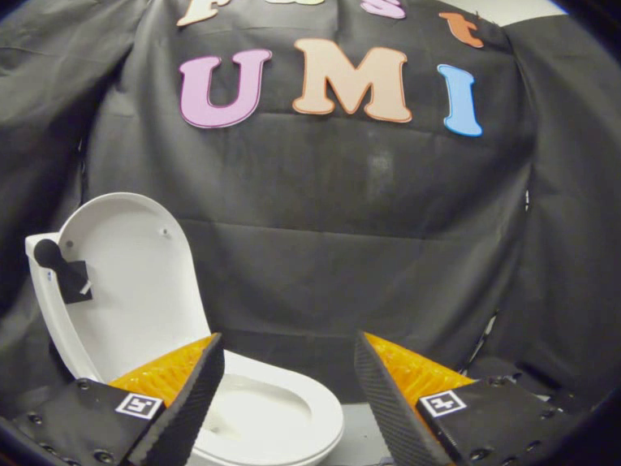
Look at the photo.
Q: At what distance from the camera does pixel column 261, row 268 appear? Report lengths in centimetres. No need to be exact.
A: ~74 centimetres
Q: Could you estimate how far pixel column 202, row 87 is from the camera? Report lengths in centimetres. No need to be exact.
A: ~64 centimetres
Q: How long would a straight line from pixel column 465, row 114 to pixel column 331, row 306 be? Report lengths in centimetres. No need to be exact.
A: ~83 centimetres
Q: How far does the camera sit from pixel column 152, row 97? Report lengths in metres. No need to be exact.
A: ~0.65 metres
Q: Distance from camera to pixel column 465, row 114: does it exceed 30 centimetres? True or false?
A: True
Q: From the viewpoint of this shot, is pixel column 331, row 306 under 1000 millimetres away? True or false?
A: True
